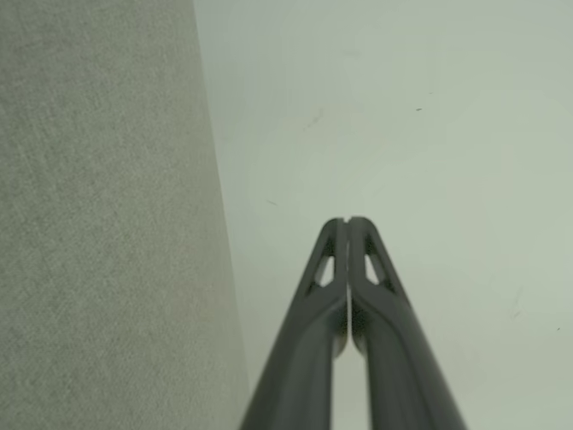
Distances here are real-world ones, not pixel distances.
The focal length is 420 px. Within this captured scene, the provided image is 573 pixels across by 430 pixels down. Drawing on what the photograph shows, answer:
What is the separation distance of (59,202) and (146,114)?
0.087 m

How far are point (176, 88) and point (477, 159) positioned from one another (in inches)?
19.79

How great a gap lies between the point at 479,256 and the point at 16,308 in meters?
0.702

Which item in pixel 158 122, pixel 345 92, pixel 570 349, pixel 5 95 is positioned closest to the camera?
pixel 5 95

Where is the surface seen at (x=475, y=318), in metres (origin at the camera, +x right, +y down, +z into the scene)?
(0.356, 0.197, 0.790)

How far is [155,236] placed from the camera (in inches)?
10.42

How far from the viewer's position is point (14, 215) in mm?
163

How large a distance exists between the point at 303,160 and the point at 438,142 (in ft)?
0.707

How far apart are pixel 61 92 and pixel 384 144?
20.68 inches

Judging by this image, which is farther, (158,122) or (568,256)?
(568,256)

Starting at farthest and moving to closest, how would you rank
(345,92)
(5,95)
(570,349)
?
1. (570,349)
2. (345,92)
3. (5,95)

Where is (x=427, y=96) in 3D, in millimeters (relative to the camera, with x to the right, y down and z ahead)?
(206, -175, 589)

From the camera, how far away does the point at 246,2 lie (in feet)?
1.816

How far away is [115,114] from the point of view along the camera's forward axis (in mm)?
219

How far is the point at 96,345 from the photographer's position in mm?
212

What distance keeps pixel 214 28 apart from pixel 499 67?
1.337 ft

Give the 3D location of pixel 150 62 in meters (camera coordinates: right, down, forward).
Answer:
(-0.082, -0.092, 0.254)

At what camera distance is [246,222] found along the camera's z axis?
0.764 meters

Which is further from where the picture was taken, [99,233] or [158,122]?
[158,122]

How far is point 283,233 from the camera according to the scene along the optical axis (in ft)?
2.509

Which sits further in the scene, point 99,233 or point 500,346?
point 500,346

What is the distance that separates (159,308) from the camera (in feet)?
0.893

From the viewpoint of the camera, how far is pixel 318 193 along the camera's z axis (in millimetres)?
708
